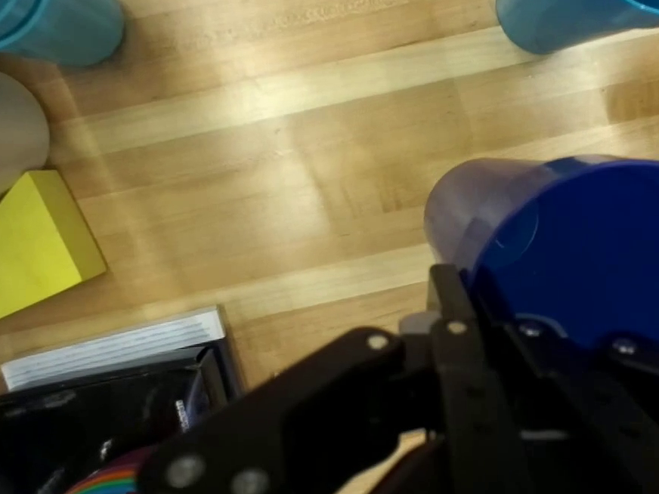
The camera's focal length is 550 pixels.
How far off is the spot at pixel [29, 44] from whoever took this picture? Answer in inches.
Looks like 11 in.
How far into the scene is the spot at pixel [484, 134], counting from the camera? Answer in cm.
Approximately 37 cm.
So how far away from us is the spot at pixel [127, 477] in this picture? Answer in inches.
About 11 in.
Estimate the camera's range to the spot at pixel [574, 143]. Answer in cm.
Approximately 37 cm.
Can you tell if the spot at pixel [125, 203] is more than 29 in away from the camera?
No.
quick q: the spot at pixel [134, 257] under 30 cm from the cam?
No.
